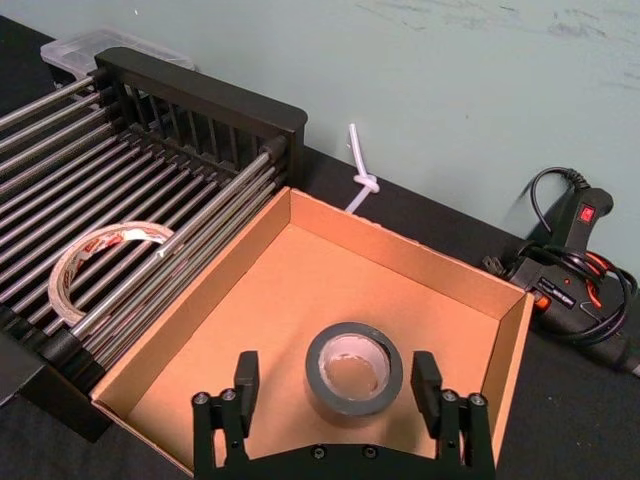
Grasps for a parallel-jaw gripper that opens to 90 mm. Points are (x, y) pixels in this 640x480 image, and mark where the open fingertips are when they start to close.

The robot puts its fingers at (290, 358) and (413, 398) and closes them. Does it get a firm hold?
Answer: Yes

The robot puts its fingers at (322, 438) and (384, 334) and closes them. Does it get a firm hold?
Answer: Yes

